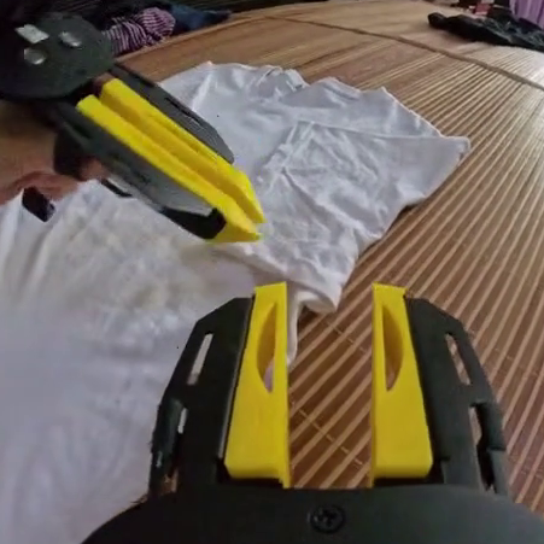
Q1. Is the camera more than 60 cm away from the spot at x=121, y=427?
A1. no

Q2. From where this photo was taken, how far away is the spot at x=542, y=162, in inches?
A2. 15.5 in

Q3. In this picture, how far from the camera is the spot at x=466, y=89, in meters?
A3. 0.563 m

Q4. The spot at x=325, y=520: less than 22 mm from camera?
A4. no

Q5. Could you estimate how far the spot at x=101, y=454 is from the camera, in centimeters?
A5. 23.6 cm

